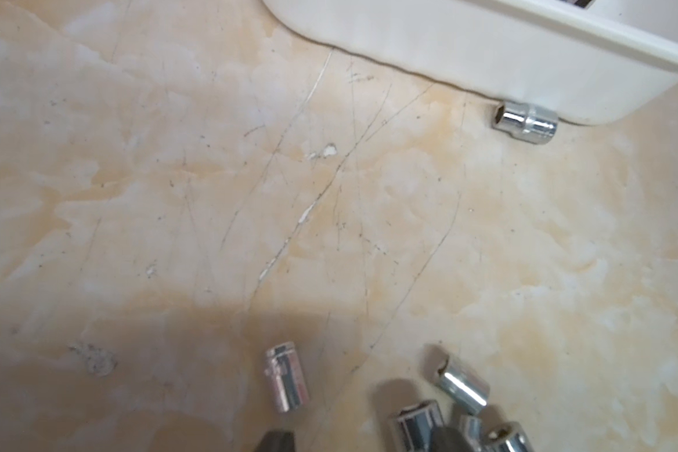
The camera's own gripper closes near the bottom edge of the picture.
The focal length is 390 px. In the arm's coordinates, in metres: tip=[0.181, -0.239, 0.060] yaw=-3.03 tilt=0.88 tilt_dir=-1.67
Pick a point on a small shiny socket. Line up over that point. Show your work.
Small shiny socket: at (282, 358)
Where the gripper would land: (324, 430)
Gap right in the image ≈ -0.018 m
Gap up in the image ≈ 0.023 m
Image right, in the arm's axes = (cos(yaw), sin(yaw)) = (cos(-3.03), sin(-3.03)) = (-0.994, -0.111)
Image up, in the arm's axes = (-sin(yaw), cos(yaw)) = (0.111, -0.994)
Move = gap right × image right + gap up × image up = -0.018 × (-0.994, -0.111) + 0.023 × (0.111, -0.994) = (0.020, -0.021) m
New position = tip + move = (0.181, -0.239) + (0.020, -0.021) = (0.201, -0.260) m
Length of the move = √(0.020² + (-0.021)²) = 0.029 m
Lined up to begin with (within 0.02 m)? 0.029 ≥ 0.02, so no
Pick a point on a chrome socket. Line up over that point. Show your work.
Chrome socket: at (526, 121)
Where the gripper would land: (324, 430)
Gap right in the image ≈ 0.096 m
Gap up in the image ≈ 0.132 m
Image right, in the arm's axes = (cos(yaw), sin(yaw)) = (cos(-3.03), sin(-3.03)) = (-0.994, -0.111)
Image up, in the arm's axes = (-sin(yaw), cos(yaw)) = (0.111, -0.994)
Move = gap right × image right + gap up × image up = 0.096 × (-0.994, -0.111) + 0.132 × (0.111, -0.994) = (-0.081, -0.142) m
New position = tip + move = (0.181, -0.239) + (-0.081, -0.142) = (0.100, -0.381) m
Length of the move = √((-0.081)² + (-0.142)²) = 0.163 m
Lined up to begin with (within 0.02 m)? 0.163 ≥ 0.02, so no
